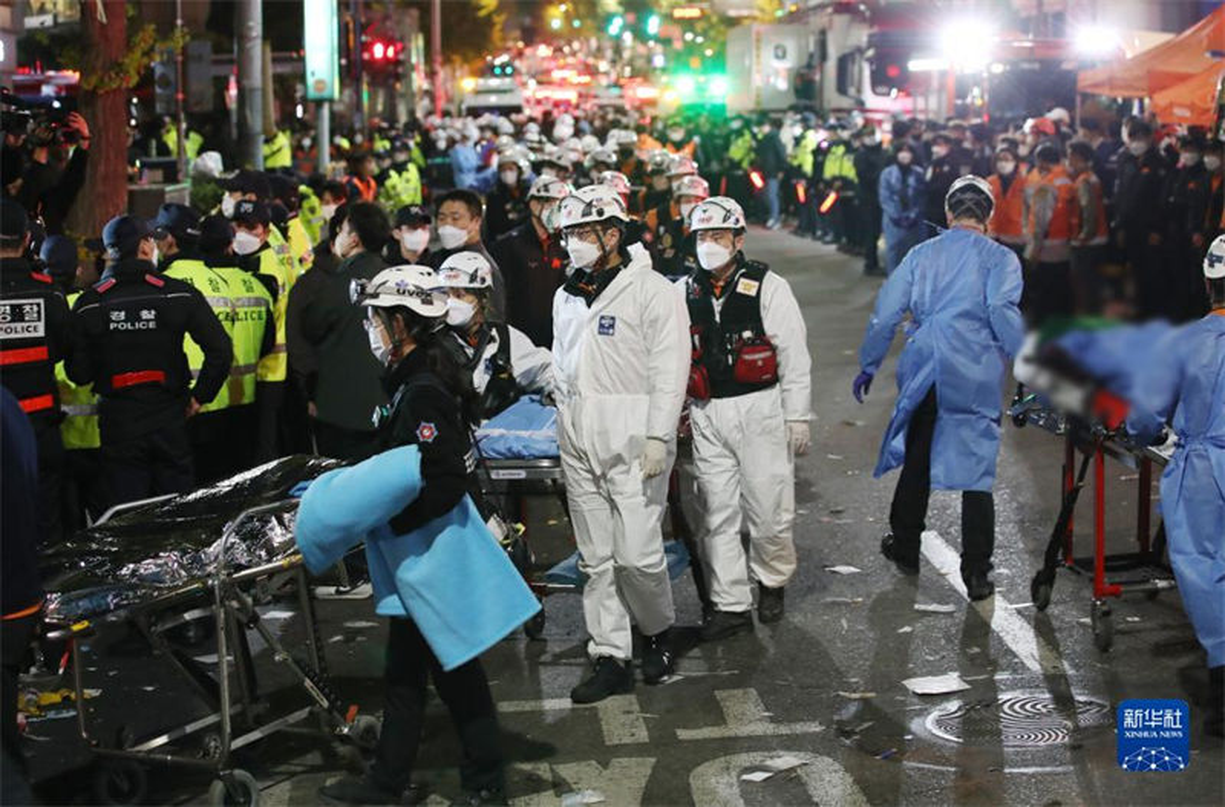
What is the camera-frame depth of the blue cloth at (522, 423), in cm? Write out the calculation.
Edge pixels: (476, 432), (557, 431)
Actual size across the view ≈ 37.8 cm
Size in the image = √((557 - 476)² + (432 - 431)²) = 81 px
Focal length ≈ 1710 px
Depth = focal length × actual size / size in the image = 1710 × 37.8 / 81 = 798.0 cm
